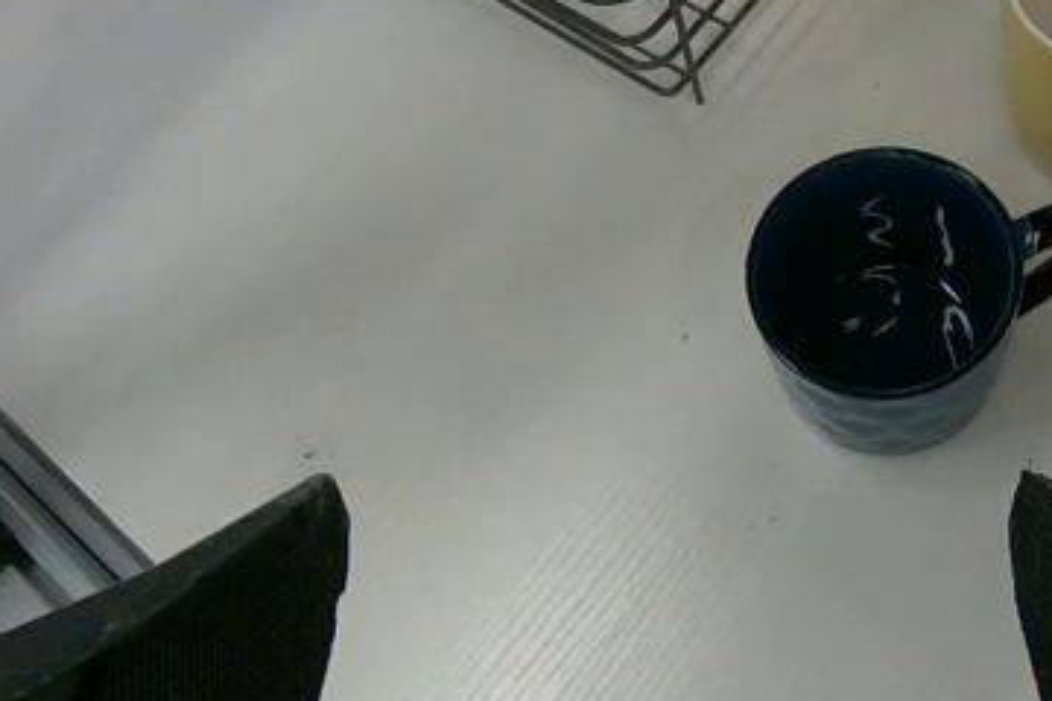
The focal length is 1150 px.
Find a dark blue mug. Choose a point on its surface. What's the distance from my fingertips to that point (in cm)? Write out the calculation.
Where the fingertips would meet: at (672, 501), depth: about 14.9 cm
Dark blue mug: at (883, 296), depth: about 44.2 cm
Ahead = object depth - fingertip depth = 44.2 - 14.9 = 29.3 cm
Right of the fingertips: about 7.8 cm
Down from the fingertips: about -3.8 cm
Straight-line distance = sqrt(ahead^2 + right^2 + down^2) = sqrt(29.3^2 + 7.8^2 + (-3.8)^2) = 30.6 cm
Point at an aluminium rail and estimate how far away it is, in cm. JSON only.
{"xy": [24, 495], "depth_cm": 49.5}
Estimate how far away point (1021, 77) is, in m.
0.400
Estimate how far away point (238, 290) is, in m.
0.510
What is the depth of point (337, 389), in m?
0.483
